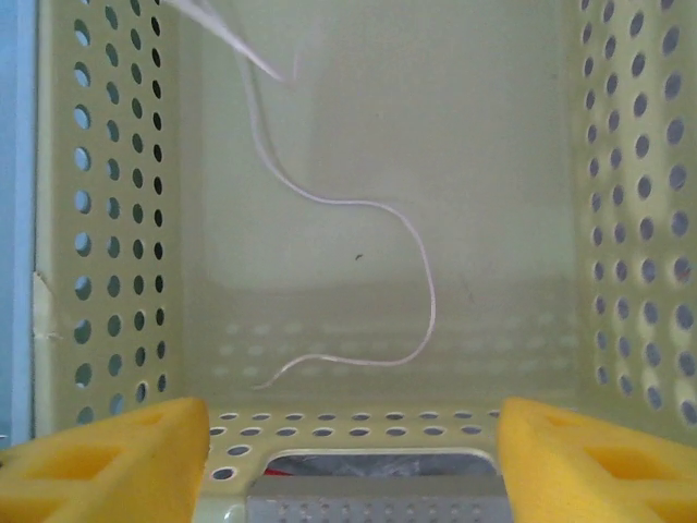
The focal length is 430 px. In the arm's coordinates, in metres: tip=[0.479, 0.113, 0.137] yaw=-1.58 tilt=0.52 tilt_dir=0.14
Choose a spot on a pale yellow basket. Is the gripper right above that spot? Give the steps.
Pale yellow basket: at (526, 128)
Where the gripper would land: (373, 344)
Error right in the image: about 0.073 m
Error up in the image: about 0.104 m
Image right, in the arm's axes = (cos(yaw), sin(yaw)) = (cos(-1.58), sin(-1.58)) = (-0.009, -1.000)
Image up, in the arm's axes = (-sin(yaw), cos(yaw)) = (1.000, -0.009)
Move = error right * image right + error up * image up = 0.073 * (-0.009, -1.000) + 0.104 * (1.000, -0.009) = (0.103, -0.074) m
Goal = tip + move = (0.479, 0.113) + (0.103, -0.074) = (0.582, 0.039) m
Distance to move = sqrt(0.103^2 + (-0.074)^2) = 0.127 m
Lined up (within 0.02 m)? 0.127 >= 0.02, so no
